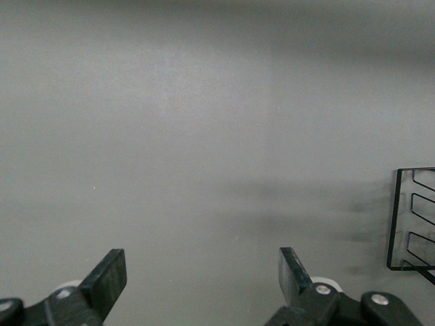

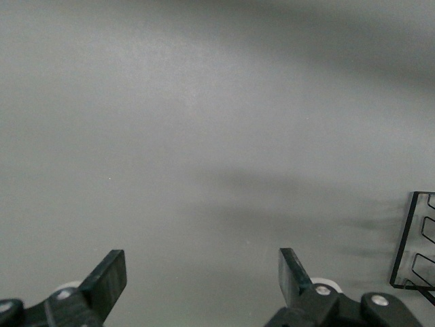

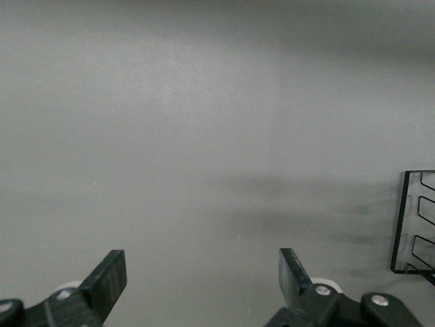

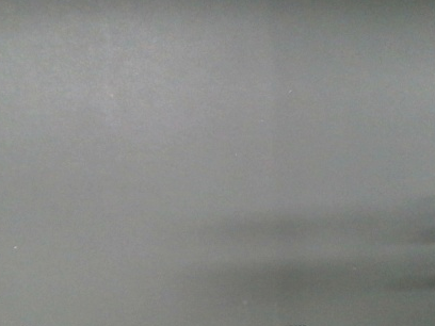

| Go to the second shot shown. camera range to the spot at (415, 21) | 483 mm |
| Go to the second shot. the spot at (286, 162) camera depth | 543 mm |
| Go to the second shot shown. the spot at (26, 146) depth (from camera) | 541 mm |
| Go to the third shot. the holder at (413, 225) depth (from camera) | 552 mm |
